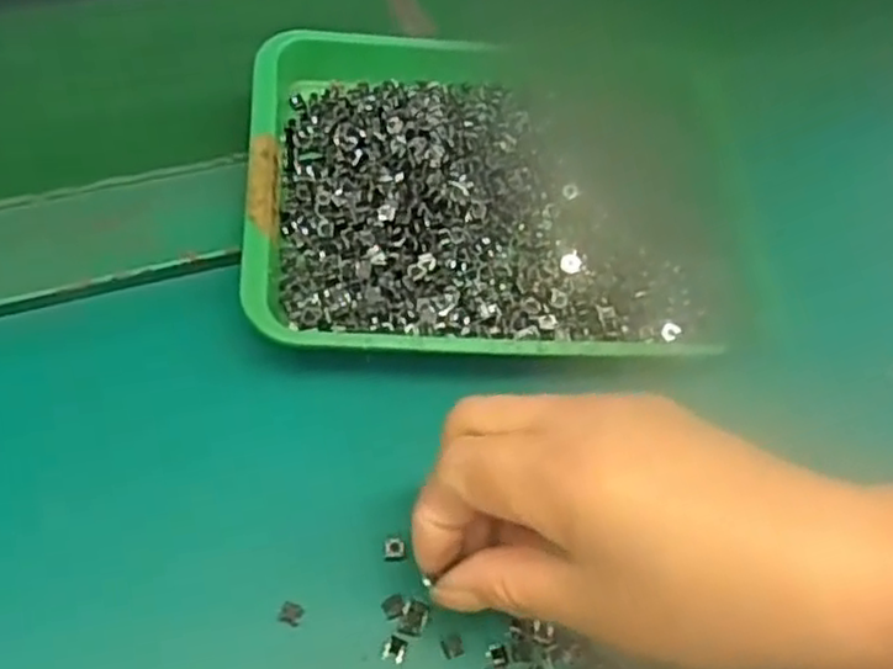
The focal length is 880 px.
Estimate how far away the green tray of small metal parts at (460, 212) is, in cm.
38.4
